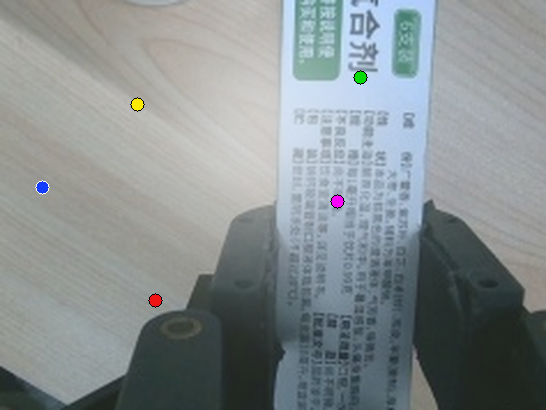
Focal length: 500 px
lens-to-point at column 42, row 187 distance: 188 millimetres.
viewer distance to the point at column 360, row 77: 87 millimetres.
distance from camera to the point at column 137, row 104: 184 millimetres.
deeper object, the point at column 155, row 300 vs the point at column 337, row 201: The point at column 155, row 300.
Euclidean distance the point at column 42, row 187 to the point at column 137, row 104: 47 millimetres.
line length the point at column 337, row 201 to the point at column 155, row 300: 120 millimetres.
